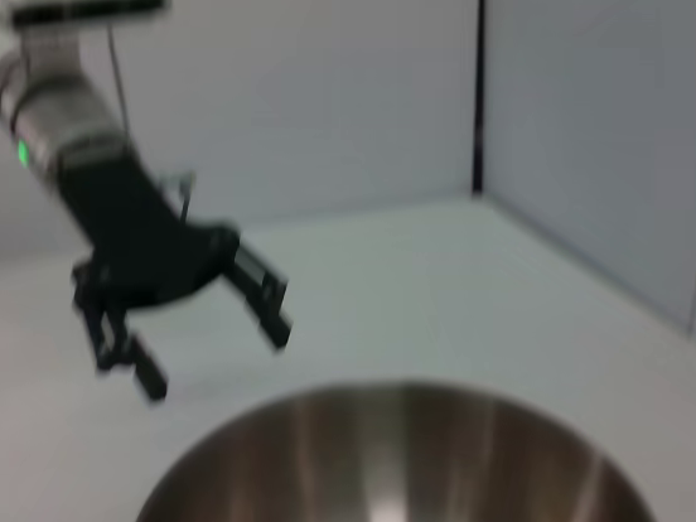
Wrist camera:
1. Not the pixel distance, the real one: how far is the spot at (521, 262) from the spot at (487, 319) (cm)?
11.7 centimeters
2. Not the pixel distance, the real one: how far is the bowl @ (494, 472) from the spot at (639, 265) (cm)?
33.7 centimeters
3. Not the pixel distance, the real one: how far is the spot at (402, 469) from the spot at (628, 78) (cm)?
38.6 centimeters
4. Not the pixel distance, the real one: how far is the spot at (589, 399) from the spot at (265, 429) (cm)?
24.5 centimeters
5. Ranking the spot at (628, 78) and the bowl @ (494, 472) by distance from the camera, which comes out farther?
the spot at (628, 78)
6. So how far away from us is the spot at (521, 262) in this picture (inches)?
28.5 inches
